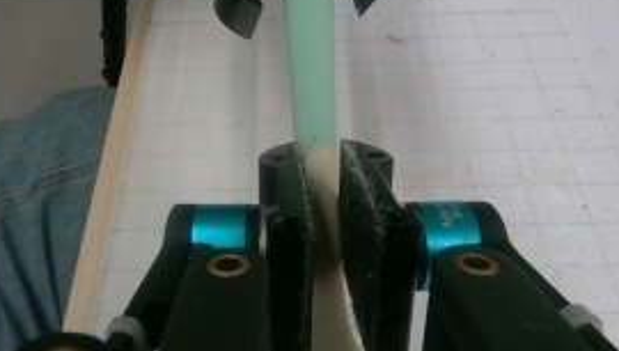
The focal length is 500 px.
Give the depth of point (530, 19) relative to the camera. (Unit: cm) 29.7cm.
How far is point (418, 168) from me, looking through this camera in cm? 24.2cm.
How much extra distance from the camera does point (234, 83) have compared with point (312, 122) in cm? 16.9cm.
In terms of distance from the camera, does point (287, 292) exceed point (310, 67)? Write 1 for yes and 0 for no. 0
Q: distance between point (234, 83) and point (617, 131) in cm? 19.4cm.
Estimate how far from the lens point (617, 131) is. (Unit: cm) 25.4cm.
